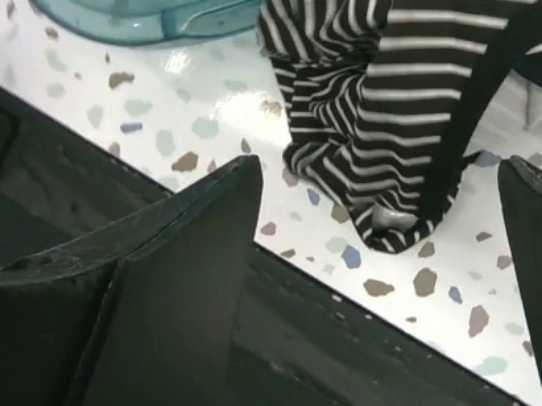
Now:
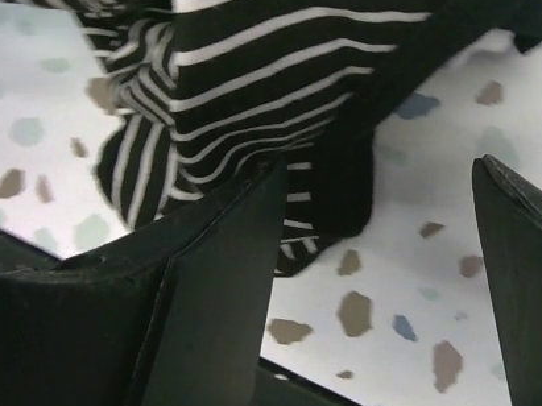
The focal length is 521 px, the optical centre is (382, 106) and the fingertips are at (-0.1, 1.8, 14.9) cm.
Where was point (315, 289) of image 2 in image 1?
[402, 263]
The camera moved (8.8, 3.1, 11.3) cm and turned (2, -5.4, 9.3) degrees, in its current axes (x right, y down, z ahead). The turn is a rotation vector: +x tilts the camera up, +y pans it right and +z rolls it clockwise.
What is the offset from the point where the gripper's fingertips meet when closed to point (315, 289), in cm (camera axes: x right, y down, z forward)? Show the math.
Match in image 1: (402, 263)
Lens distortion: small
With the camera's turn undone = (402, 263) rotated by (-2, 5.4, -9.3) degrees = (479, 275)
Parallax in x = 479 - 315 = 164 px
Pixels from centre = 479 - 382 = 97 px
Depth = (focal length * move right - pixels from centre * move ahead) / parallax = (521 * 8.8 - 97 * 11.3) / 164 = (4584.8 - 1096.1) / 164 = 3488.7 / 164 = 21.3 cm
Right of the camera = (x - centre x) * depth / focal length = (315 - 382) * 21.3 / 521 = -2.7 cm
Down from the camera = (y - centre y) * depth / focal length = (289 - 106) * 21.3 / 521 = 7.5 cm
Offset = (right, down, depth) - fingertips = (-2.7, 7.5, 21.3) - (-0.1, 1.8, 14.9) = (-2.6, 5.7, 6.4) cm
Between the fingers? no
